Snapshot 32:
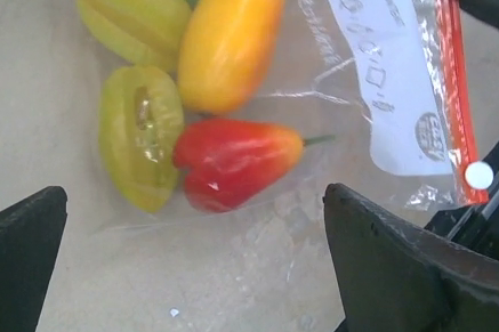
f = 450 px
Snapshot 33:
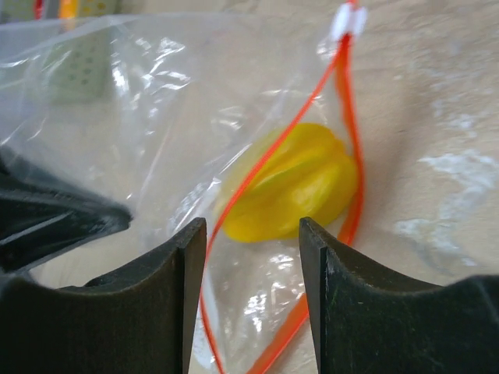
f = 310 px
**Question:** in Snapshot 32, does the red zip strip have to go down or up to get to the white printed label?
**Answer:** down

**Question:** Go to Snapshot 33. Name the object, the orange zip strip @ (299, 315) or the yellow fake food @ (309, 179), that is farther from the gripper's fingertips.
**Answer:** orange zip strip

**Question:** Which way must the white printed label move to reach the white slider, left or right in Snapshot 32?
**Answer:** right

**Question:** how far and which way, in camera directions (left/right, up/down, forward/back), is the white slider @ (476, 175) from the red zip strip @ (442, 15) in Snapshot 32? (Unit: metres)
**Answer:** right 0.018, down 0.091 and back 0.002

